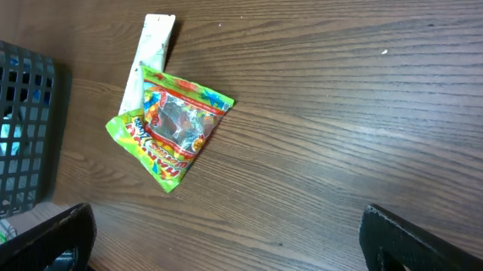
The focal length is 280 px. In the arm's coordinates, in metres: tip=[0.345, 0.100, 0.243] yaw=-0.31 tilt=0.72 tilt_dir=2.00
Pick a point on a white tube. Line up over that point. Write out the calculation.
White tube: pixel (150, 56)
Going straight down, the gripper lands at: (340, 165)
Error right in the picture ≈ -0.287 m
Error up in the picture ≈ 0.168 m
Picture right, in the arm's axes = (cos(yaw), sin(yaw)) = (cos(-0.31), sin(-0.31)) = (0.952, -0.305)
Picture up, in the arm's axes = (-sin(yaw), cos(yaw)) = (0.305, 0.952)
Move = error right * picture right + error up * picture up = -0.287 * (0.952, -0.305) + 0.168 * (0.305, 0.952) = (-0.222, 0.247) m
New position = tip + move = (0.345, 0.100) + (-0.222, 0.247) = (0.123, 0.347) m
Length of the move = sqrt((-0.222)^2 + 0.247^2) = 0.332 m
Lined up already (within 0.02 m)? 0.332 >= 0.02, so no
